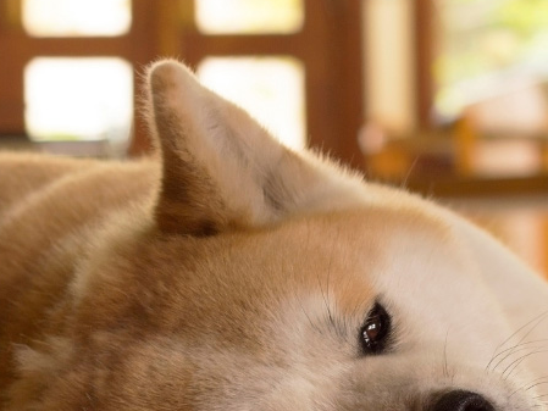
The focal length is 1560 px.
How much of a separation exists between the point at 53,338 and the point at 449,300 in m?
0.47

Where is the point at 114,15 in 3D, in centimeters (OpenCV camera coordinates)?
(-106, -126, 1064)

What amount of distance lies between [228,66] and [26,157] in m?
8.17

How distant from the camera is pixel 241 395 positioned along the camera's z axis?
5.31ft

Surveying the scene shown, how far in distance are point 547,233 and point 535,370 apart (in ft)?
21.3

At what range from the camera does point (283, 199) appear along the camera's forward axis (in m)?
1.96

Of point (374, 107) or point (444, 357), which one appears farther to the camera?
point (374, 107)

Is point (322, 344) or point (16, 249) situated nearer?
point (322, 344)

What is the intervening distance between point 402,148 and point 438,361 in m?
7.33

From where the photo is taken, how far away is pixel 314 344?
1.67 meters

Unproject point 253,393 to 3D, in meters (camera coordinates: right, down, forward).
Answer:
(-0.02, 0.20, 1.62)

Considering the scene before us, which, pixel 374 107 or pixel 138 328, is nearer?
pixel 138 328

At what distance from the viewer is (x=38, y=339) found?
6.01 ft

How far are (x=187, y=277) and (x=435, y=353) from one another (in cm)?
29

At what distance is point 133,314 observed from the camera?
5.74ft

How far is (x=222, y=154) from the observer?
1.85m

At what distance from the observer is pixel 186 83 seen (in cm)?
179

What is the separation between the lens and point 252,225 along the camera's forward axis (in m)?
1.83

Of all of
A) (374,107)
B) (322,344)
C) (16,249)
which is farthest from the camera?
(374,107)

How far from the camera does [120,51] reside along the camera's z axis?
10592mm

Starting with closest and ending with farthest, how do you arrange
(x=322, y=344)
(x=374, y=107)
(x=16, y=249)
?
1. (x=322, y=344)
2. (x=16, y=249)
3. (x=374, y=107)

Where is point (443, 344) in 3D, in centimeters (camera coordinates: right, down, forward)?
(19, 16, 177)

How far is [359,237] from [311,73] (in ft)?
29.1
